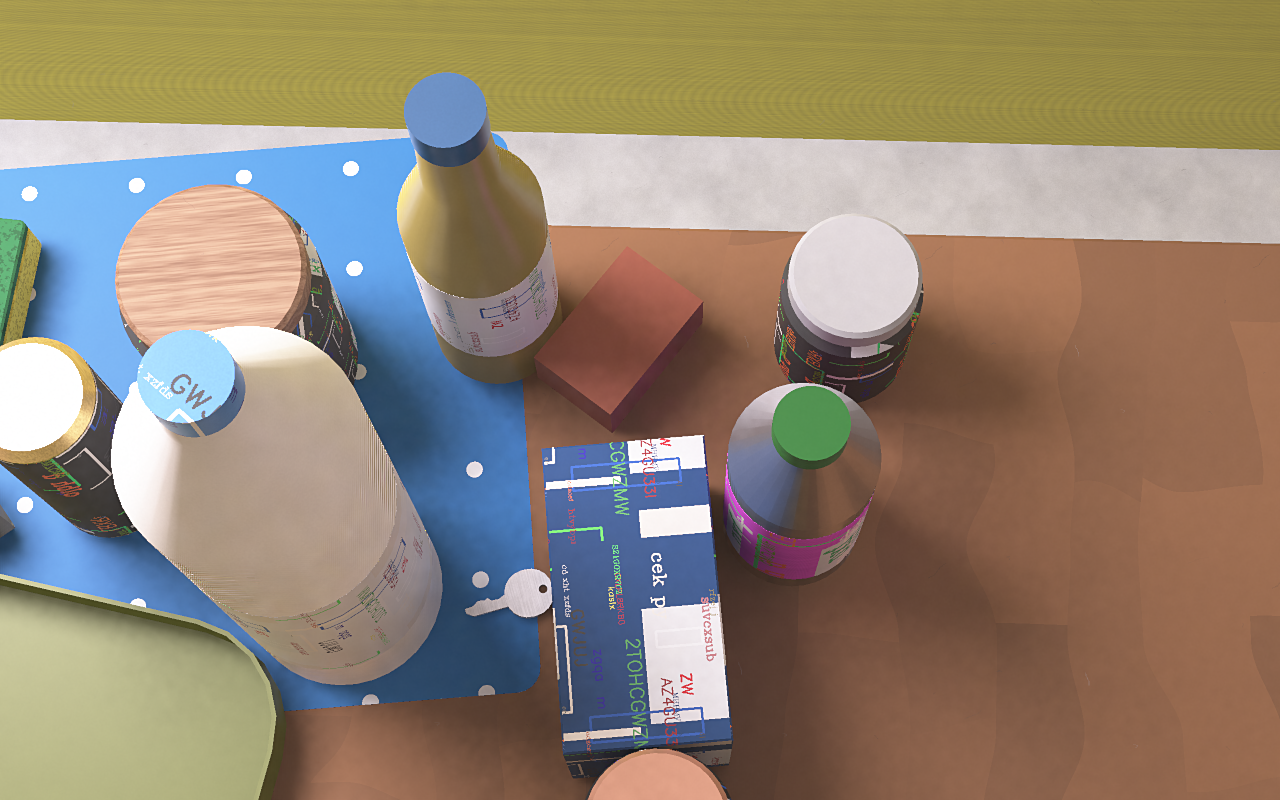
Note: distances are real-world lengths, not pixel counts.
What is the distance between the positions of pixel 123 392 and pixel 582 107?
0.767m

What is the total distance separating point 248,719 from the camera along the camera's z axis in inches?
35.25

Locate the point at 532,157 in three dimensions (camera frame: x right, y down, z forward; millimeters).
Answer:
(-90, -203, 1690)

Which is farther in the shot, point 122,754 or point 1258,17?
point 1258,17

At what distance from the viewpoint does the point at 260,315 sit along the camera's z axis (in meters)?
0.823

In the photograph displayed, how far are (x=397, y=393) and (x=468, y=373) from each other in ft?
0.115

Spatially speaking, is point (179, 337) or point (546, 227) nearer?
point (179, 337)

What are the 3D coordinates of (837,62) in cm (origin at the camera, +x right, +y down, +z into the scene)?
(15.2, -26.0, 155.6)

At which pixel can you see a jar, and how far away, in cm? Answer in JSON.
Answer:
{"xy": [848, 306], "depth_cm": 85.2}

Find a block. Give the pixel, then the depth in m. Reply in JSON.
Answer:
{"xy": [619, 339], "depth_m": 0.918}

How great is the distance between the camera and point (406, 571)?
0.812 m

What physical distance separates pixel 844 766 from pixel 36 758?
356 mm

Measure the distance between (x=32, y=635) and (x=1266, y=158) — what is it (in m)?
1.147

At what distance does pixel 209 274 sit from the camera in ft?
2.718

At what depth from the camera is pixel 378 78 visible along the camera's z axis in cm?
161.0

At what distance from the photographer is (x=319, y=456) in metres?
0.670

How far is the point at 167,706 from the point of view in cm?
89.8

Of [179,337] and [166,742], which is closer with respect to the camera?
[179,337]

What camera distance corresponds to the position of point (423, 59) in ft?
5.170
